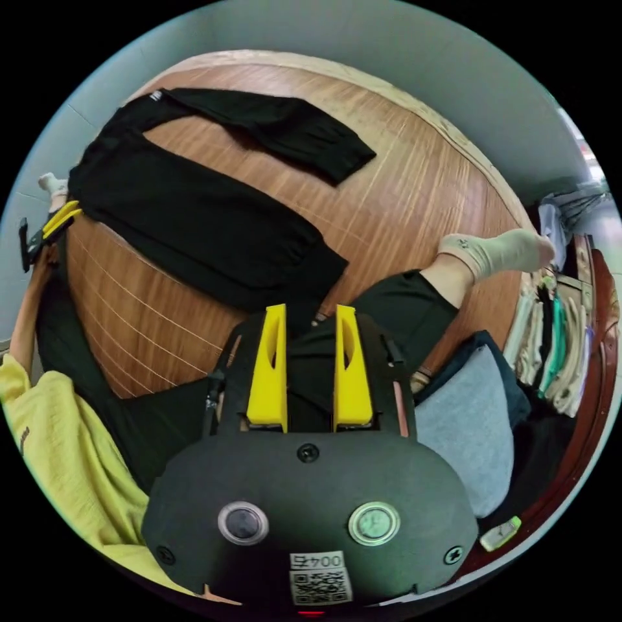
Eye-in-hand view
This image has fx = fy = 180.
**Could you estimate how far point (369, 208) is from the camera?**
approx. 0.295 m

**depth from camera for point (414, 186)**
approx. 0.305 m

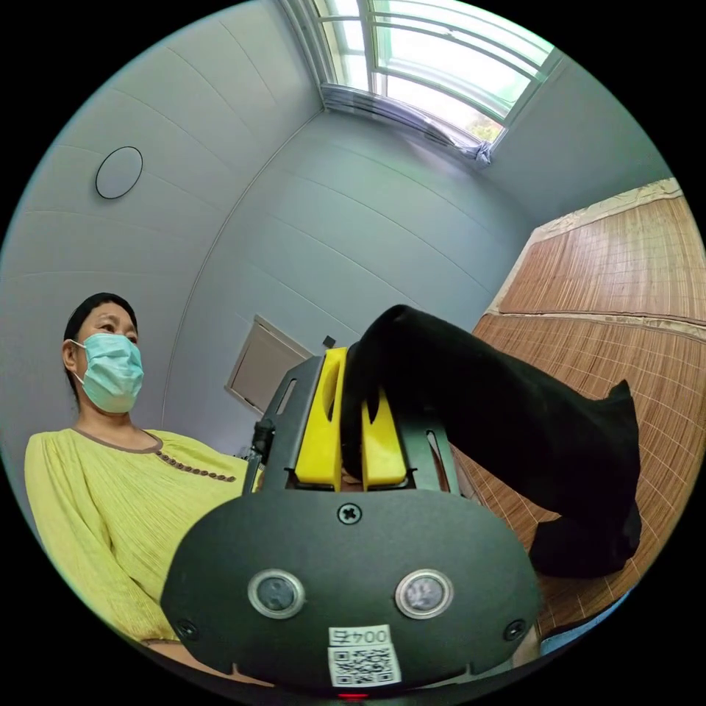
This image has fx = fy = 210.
**Could you estimate how far point (468, 329) is from the camera?**
approx. 2.030 m

**depth from camera for point (172, 415)**
approx. 2.690 m

